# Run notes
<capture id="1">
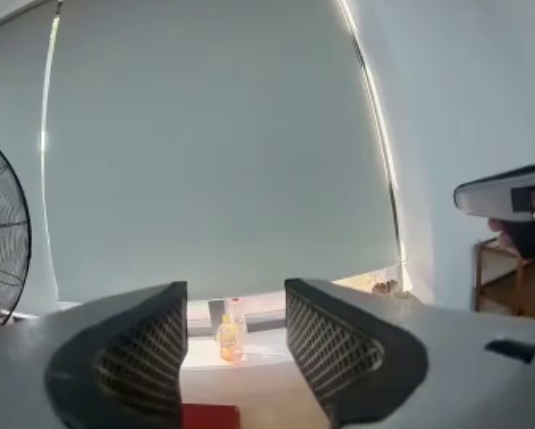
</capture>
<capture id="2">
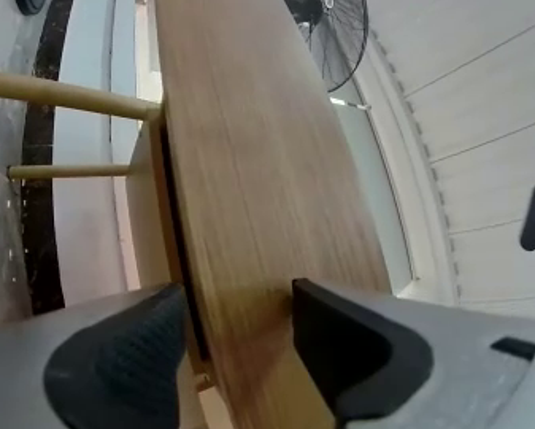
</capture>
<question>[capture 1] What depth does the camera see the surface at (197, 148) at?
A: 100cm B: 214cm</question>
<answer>A</answer>
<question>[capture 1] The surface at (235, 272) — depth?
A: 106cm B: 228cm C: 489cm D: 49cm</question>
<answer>A</answer>
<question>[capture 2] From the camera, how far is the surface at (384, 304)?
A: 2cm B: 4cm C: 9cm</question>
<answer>C</answer>
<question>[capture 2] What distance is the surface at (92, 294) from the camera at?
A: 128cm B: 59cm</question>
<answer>B</answer>
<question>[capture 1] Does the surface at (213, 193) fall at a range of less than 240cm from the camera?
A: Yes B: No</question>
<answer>A</answer>
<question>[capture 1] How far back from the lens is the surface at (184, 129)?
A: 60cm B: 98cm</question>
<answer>B</answer>
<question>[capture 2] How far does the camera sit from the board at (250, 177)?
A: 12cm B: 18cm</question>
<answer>A</answer>
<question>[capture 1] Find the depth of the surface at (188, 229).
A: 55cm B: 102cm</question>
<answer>B</answer>
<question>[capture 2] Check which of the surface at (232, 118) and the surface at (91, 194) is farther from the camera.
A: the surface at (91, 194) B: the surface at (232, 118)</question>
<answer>A</answer>
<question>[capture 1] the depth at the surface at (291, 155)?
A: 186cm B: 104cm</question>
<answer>B</answer>
